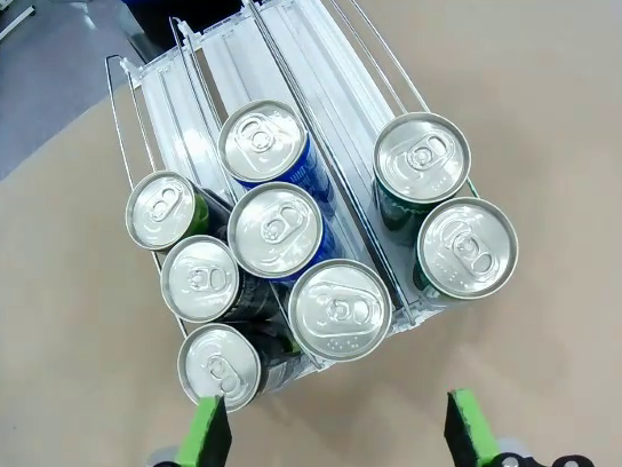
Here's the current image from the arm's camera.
The green can seen at x=421, y=149 is fixed in place; which horizontal direction should the blue-and-white can seen at x=279, y=231 be shifted to reach it? right
Does the blue-and-white can seen at x=279, y=231 span more than 8 cm in width? no
Which direction on screen, down or up, brings the blue-and-white can seen at x=279, y=231 to the green can seen at x=421, y=149? up
